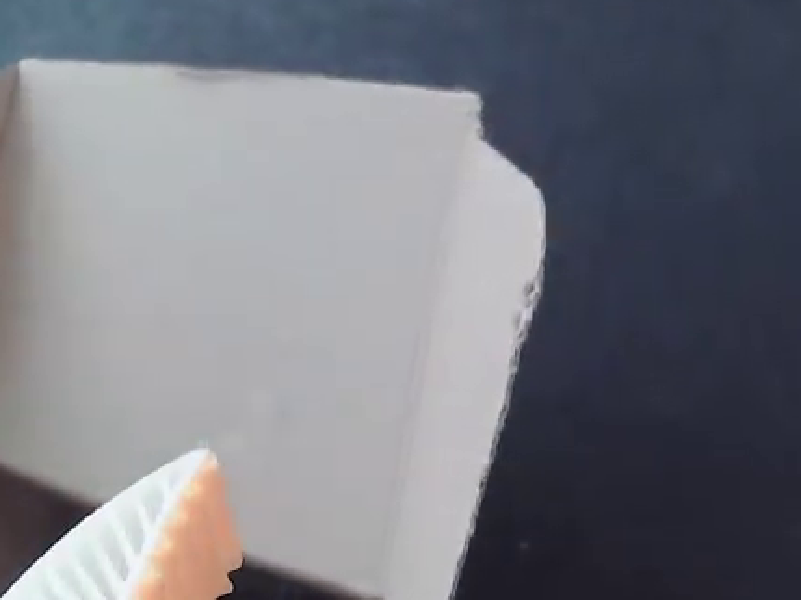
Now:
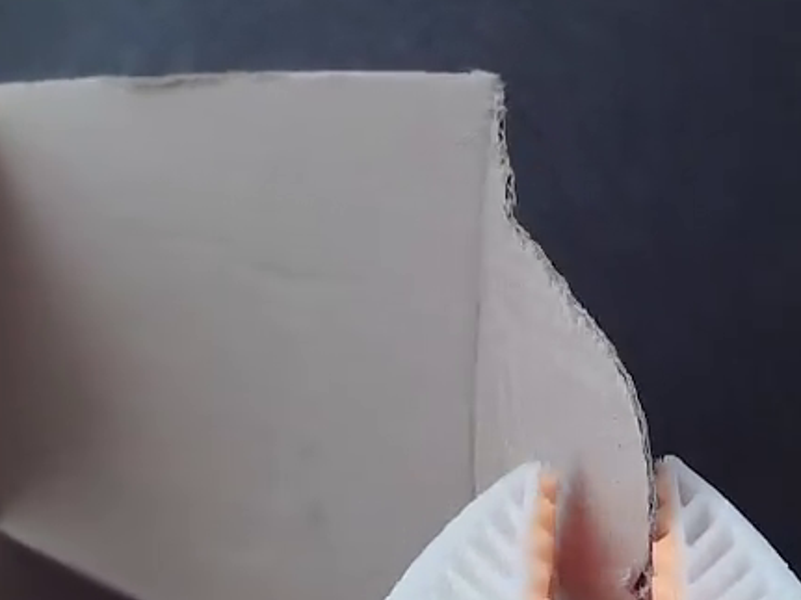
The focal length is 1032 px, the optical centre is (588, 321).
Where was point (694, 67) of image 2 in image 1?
[558, 123]
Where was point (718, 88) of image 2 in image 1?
[577, 141]
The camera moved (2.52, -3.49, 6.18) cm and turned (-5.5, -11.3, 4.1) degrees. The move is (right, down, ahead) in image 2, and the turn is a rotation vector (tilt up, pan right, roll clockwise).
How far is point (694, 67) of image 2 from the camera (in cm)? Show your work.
Match in image 1: (558, 123)
Lens distortion: too large to triangulate
Depth ≈ 32.4 cm
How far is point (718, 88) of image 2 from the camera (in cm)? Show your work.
Match in image 1: (577, 141)
Lens distortion: too large to triangulate
Depth ≈ 31.8 cm
